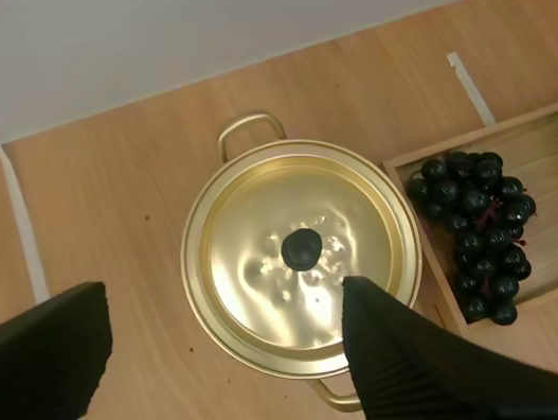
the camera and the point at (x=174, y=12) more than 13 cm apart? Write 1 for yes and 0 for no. 1
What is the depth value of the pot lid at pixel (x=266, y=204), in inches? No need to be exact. around 12 in
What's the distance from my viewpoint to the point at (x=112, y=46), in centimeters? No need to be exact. around 32 cm
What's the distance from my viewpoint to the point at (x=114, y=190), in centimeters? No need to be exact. around 38 cm
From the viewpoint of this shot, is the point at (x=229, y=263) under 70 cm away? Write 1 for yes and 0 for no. 1
